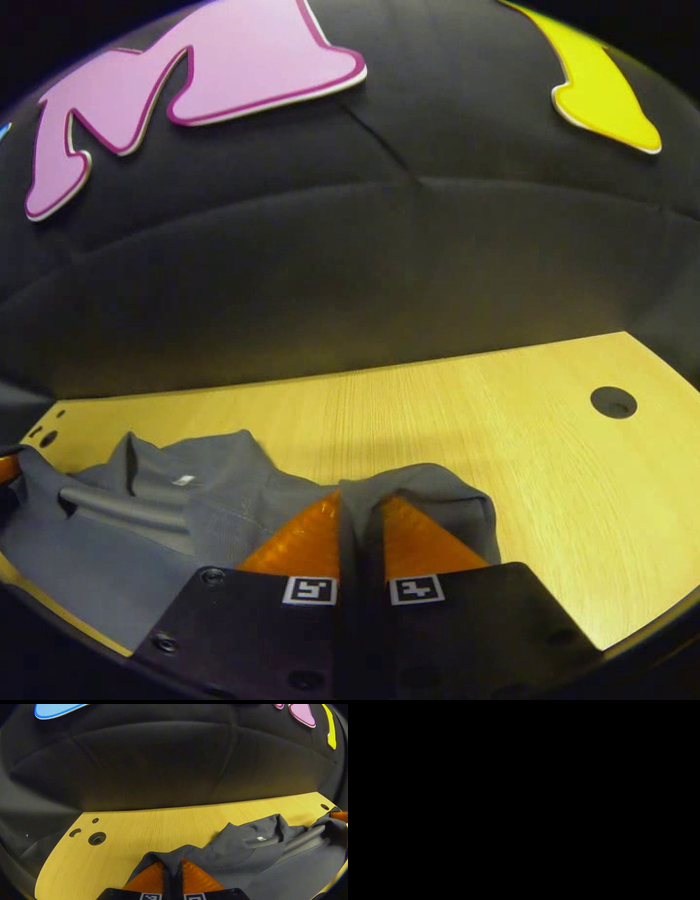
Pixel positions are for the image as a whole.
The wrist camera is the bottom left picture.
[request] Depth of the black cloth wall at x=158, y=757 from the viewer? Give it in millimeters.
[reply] approximately 246 millimeters
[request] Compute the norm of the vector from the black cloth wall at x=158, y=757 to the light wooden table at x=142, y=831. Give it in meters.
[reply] approximately 0.192 meters
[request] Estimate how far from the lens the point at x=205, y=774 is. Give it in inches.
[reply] approximately 11.3 inches
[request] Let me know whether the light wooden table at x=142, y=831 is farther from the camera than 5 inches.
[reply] yes
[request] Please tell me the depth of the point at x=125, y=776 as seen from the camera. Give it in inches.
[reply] approximately 10.8 inches
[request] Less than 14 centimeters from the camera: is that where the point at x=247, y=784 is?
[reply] no
